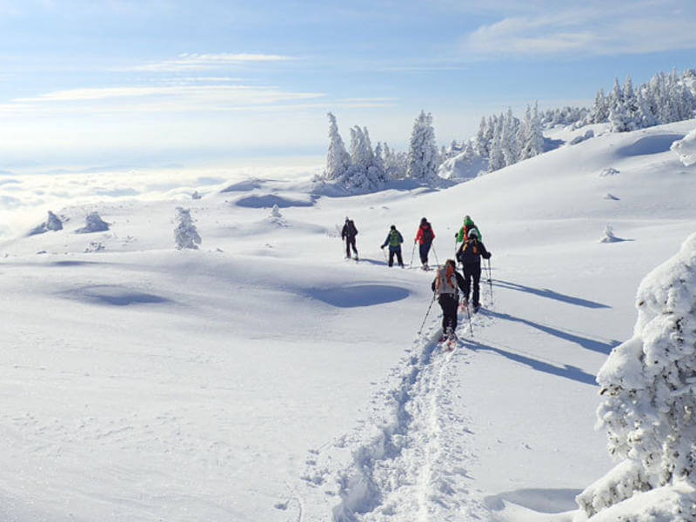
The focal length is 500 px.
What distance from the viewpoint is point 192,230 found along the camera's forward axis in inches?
1437

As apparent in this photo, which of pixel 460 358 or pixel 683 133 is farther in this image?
pixel 683 133

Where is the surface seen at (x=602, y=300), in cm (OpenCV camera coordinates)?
(714, 111, 1397)

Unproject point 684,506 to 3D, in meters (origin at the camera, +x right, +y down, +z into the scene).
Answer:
(2.26, 1.65, 3.34)

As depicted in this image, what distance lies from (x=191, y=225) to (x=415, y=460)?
3312 centimetres

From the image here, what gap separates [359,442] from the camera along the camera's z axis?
648cm

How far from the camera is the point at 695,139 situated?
14.6ft

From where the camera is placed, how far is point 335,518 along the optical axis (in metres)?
4.91

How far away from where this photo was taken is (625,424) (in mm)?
3694

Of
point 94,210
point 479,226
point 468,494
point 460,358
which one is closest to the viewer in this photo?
point 468,494

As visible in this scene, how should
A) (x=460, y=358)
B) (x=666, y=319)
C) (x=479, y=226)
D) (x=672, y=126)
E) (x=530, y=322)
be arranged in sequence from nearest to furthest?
(x=666, y=319)
(x=460, y=358)
(x=530, y=322)
(x=479, y=226)
(x=672, y=126)

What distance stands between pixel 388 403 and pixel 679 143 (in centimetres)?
537

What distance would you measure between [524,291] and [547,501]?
1064 centimetres

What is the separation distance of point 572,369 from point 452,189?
43.1 metres

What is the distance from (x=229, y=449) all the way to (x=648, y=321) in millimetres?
4562

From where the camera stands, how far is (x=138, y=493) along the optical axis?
4.59 m

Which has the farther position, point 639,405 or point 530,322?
point 530,322

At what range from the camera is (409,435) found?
704 centimetres

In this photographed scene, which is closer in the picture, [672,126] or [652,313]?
[652,313]

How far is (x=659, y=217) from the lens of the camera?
30450 mm

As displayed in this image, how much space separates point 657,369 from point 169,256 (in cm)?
1613

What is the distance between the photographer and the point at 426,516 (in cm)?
506

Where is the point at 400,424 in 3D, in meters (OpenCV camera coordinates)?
(0.78, 2.42, 7.35)
